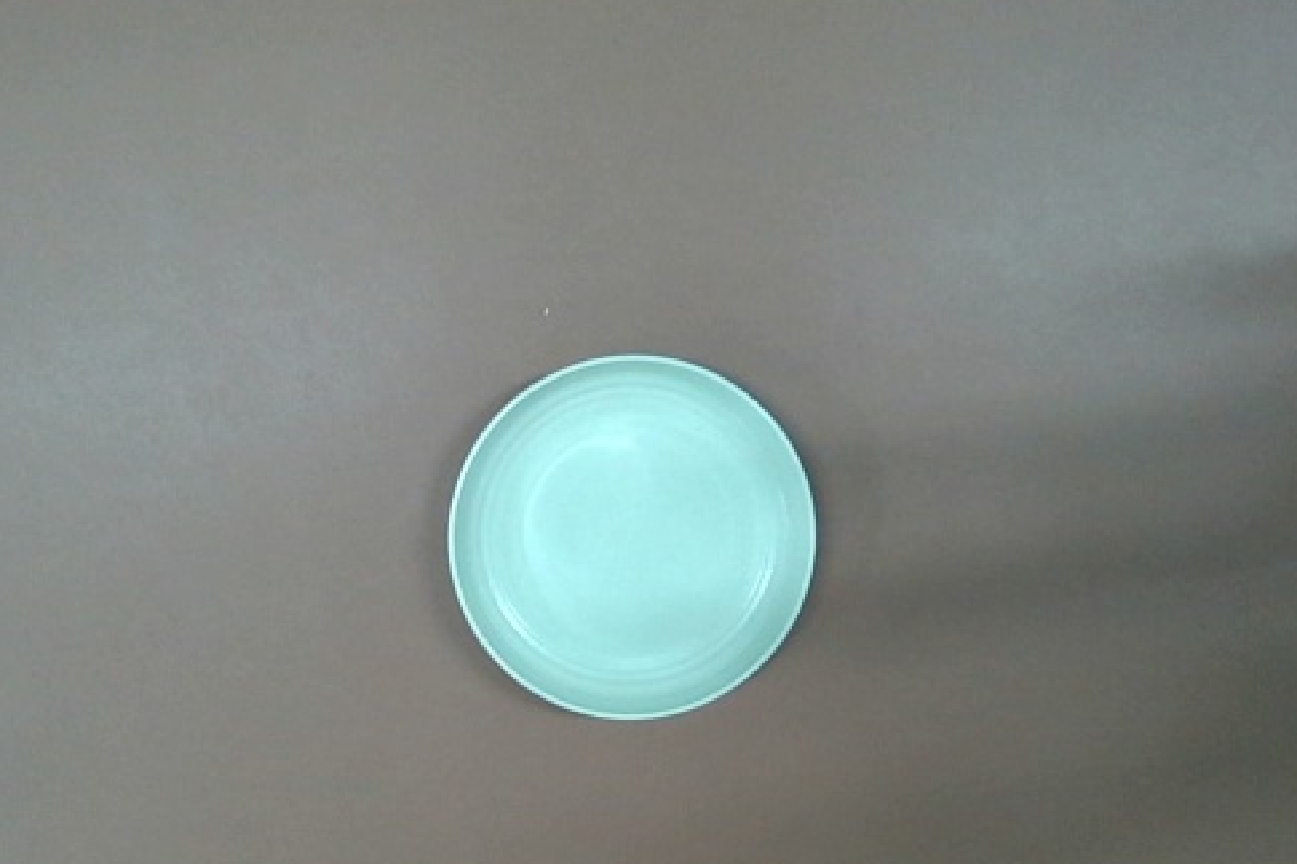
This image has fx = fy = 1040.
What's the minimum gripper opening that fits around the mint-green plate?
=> 18.5 centimeters.
